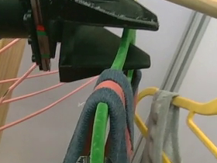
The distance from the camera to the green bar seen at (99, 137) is 13 cm.
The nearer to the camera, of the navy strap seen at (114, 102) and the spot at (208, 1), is the navy strap seen at (114, 102).
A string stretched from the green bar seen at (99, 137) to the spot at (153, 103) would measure 26 cm.
